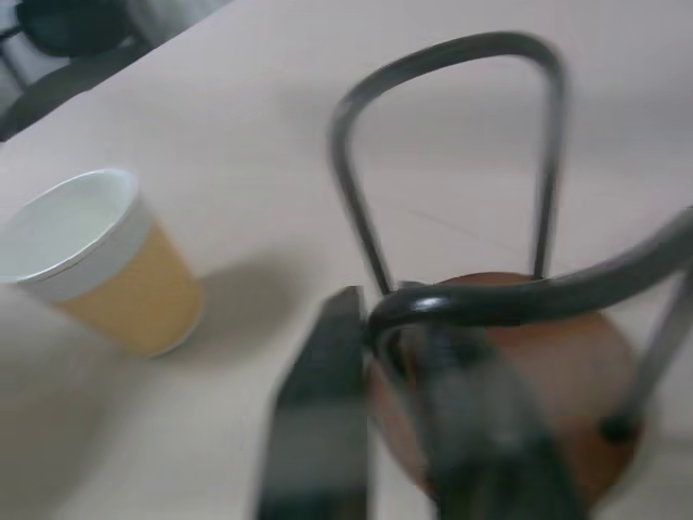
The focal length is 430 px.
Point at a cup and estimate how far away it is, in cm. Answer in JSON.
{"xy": [61, 233], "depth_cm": 22.2}
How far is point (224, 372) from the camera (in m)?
0.228
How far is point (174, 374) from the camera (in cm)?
23.5
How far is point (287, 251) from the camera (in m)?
0.272
